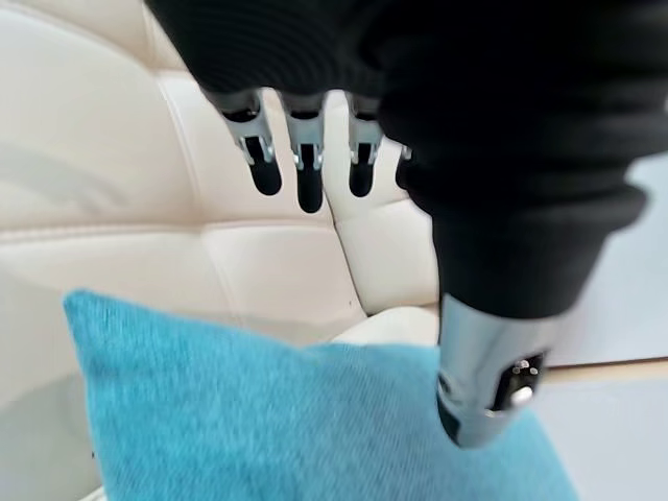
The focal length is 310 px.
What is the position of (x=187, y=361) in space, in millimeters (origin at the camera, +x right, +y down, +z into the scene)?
(-65, 44, 133)

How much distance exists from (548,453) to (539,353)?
13.0 centimetres

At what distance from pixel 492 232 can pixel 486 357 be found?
0.029 meters

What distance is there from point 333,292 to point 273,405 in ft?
1.257

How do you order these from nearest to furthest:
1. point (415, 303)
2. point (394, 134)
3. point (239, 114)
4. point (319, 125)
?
point (394, 134)
point (239, 114)
point (319, 125)
point (415, 303)

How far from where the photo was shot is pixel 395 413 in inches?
5.56

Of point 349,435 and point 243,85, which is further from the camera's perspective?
point 349,435

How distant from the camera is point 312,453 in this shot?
118 mm

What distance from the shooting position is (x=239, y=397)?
0.426 ft

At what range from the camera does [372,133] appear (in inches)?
5.67

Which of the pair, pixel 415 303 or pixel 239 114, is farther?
pixel 415 303

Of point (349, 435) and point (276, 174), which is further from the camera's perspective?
point (276, 174)

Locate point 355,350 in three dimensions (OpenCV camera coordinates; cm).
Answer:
(0.7, 4.9, 16.8)

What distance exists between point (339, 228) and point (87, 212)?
393mm

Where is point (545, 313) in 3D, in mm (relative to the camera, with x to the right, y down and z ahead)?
(40, 11, 63)

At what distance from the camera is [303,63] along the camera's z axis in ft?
0.205

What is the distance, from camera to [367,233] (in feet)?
1.897

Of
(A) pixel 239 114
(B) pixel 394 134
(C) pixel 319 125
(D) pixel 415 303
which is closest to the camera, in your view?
(B) pixel 394 134

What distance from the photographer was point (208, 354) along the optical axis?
137mm

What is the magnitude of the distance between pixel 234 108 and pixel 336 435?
0.418 feet

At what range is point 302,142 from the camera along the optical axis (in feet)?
0.512

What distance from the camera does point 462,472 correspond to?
0.431ft

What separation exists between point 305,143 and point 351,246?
16.88 inches
